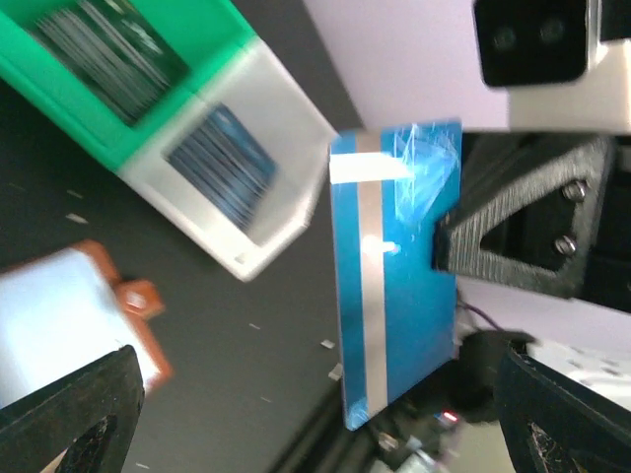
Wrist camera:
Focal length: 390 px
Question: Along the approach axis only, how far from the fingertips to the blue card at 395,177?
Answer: 0.030 m.

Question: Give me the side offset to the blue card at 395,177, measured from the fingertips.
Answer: Right by 0.021 m.

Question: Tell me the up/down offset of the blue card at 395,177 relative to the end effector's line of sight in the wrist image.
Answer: Up by 0.041 m.

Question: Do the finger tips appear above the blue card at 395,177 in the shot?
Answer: No.

